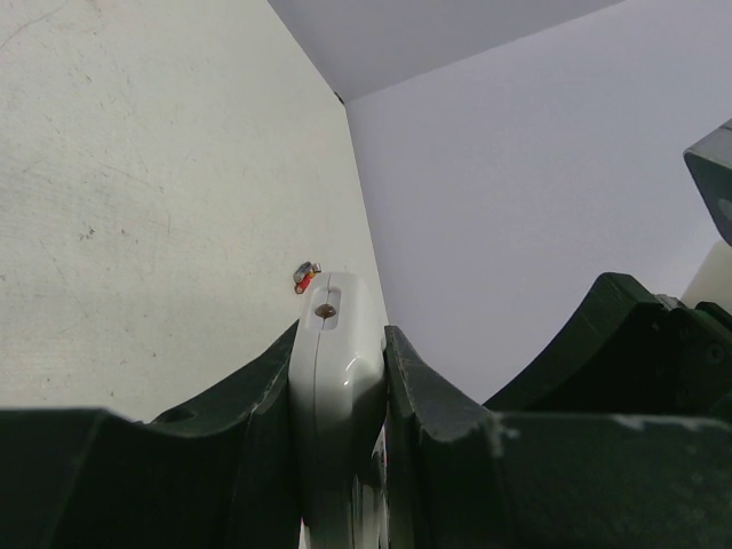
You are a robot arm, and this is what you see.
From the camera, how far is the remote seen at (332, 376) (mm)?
94mm, roughly.

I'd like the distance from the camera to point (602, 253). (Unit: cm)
Around 75.8cm.

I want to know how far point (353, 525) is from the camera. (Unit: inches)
Its depth is about 4.2in.

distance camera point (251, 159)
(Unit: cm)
It's 47.0cm away.

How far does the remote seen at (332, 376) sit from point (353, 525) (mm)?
40mm or so.

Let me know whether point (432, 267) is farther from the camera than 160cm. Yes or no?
no

